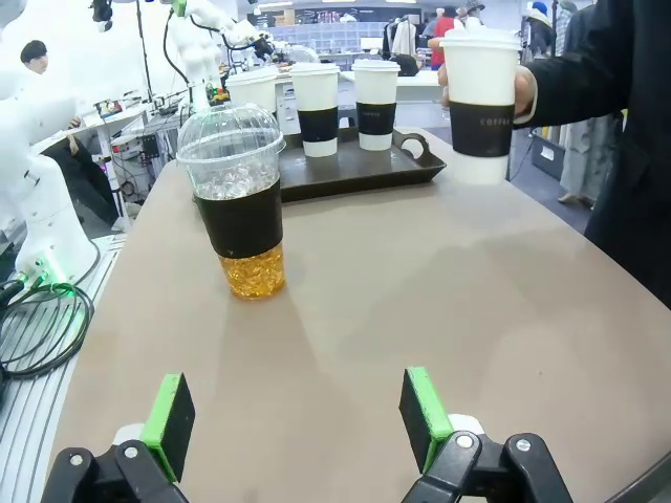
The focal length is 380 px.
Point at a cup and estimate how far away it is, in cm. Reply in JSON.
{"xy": [316, 79], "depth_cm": 59.5}
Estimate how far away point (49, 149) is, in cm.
202.5
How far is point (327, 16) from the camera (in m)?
5.315
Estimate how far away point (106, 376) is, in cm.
27.8
